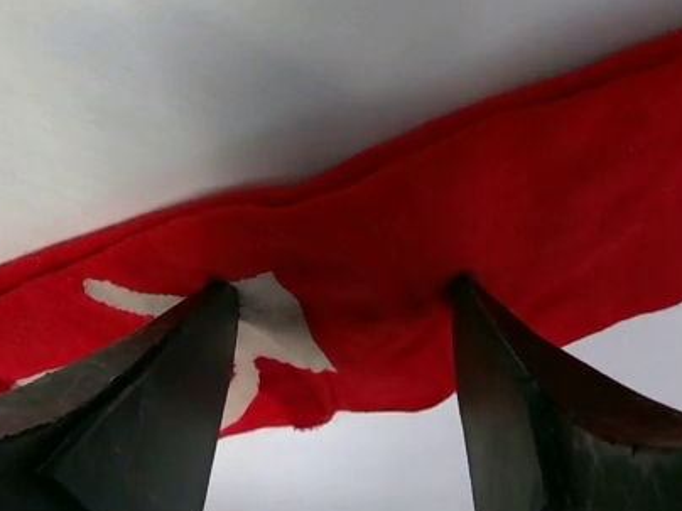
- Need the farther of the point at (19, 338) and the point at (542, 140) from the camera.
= point at (19, 338)
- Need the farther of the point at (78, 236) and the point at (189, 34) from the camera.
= point at (78, 236)
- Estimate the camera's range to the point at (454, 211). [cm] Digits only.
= 12.6
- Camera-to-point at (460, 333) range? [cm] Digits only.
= 13.4
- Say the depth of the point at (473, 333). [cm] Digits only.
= 11.7
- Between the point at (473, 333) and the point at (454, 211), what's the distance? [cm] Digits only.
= 2.4
